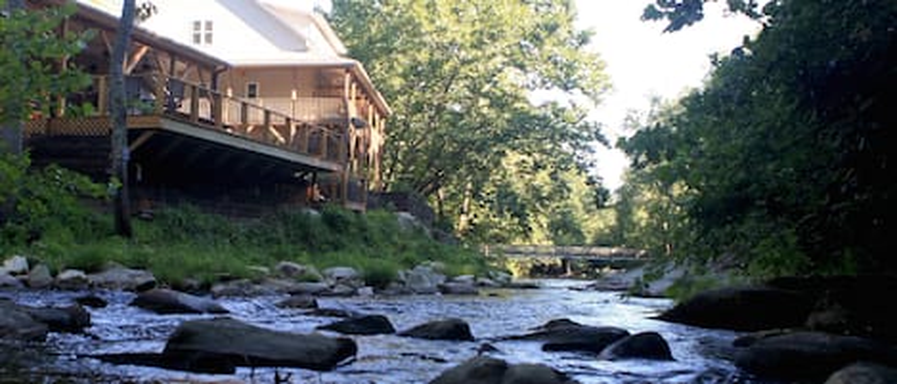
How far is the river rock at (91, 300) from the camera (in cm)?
896.5
